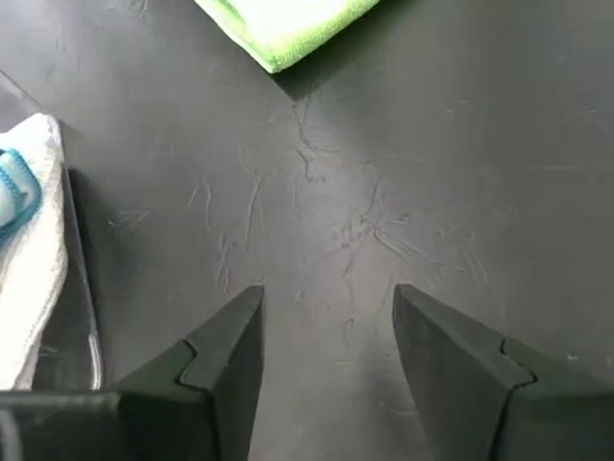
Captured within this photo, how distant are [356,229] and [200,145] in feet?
0.36

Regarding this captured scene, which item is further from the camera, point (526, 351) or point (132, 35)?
point (132, 35)

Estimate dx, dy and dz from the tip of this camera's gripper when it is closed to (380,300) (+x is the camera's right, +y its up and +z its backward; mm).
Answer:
(23, -8, -60)

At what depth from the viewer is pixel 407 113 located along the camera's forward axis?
20.1 centimetres

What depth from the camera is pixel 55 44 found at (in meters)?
0.33

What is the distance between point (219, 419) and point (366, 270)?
0.12m

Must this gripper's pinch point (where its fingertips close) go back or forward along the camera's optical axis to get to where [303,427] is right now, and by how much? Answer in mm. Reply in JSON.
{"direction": "forward", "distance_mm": 51}

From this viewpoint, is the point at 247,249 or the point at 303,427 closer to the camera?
the point at 303,427

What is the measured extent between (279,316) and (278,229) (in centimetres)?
4.2

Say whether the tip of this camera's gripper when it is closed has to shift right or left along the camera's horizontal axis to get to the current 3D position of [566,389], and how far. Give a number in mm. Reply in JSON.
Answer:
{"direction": "right", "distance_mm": 29}

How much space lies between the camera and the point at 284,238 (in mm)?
195

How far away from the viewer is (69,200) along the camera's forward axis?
0.824 feet

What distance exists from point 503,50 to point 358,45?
2.84 inches

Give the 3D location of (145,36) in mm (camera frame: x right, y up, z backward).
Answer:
(-117, 140, -294)

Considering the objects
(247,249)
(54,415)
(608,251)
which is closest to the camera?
(54,415)

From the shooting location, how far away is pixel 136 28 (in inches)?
11.84

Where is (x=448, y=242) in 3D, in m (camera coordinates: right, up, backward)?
(0.057, -0.005, -0.170)

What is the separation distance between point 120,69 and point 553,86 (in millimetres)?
266

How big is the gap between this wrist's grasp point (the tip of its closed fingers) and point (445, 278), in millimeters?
73

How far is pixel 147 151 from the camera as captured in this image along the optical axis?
9.76 inches

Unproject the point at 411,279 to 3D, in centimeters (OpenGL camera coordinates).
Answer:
(4.2, -2.0, -16.9)

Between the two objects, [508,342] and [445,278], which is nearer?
[508,342]

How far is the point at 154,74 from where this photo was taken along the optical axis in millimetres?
274

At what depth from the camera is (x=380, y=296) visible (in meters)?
0.17

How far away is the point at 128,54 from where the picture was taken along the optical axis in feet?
0.96

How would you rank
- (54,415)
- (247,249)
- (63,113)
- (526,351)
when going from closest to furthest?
(54,415)
(526,351)
(247,249)
(63,113)
